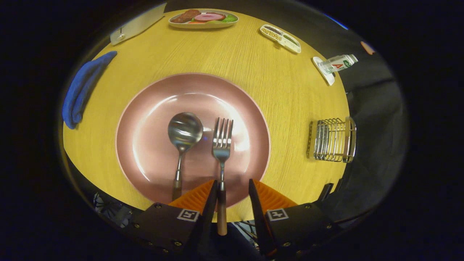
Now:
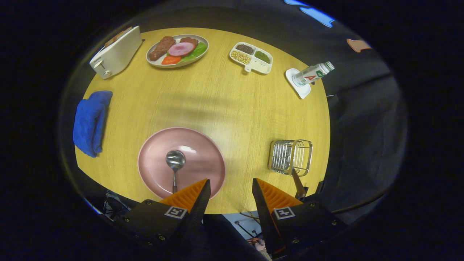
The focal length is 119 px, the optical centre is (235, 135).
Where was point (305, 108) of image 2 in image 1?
[333, 95]
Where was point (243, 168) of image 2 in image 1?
[282, 153]
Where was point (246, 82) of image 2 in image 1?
[279, 55]
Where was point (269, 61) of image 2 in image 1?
[297, 44]
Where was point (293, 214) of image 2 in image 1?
on the gripper
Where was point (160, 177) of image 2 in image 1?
[152, 162]
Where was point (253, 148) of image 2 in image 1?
[294, 127]
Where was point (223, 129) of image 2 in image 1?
[261, 96]
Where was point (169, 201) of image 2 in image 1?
on the gripper
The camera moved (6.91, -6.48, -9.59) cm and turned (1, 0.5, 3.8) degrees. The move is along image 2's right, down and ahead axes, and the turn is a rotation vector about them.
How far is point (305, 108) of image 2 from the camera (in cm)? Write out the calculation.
Same point in image 1: (333, 95)
Lens distortion: too large to triangulate
Depth by eye ~ 42.0 cm
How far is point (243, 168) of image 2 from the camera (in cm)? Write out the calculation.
Same point in image 1: (282, 153)
Lens distortion: too large to triangulate
Depth by eye ~ 30.9 cm
